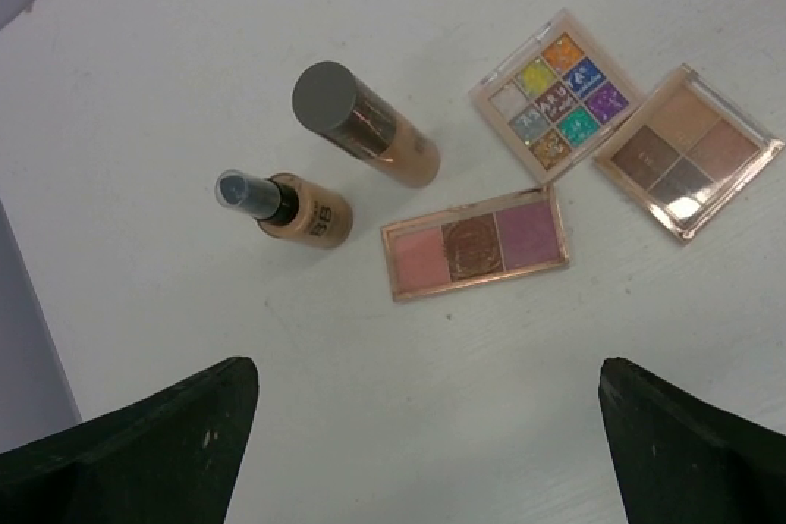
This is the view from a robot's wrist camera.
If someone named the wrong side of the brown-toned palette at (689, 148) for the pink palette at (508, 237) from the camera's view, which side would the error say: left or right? right
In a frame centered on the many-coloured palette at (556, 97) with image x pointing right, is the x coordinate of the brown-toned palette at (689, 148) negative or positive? positive
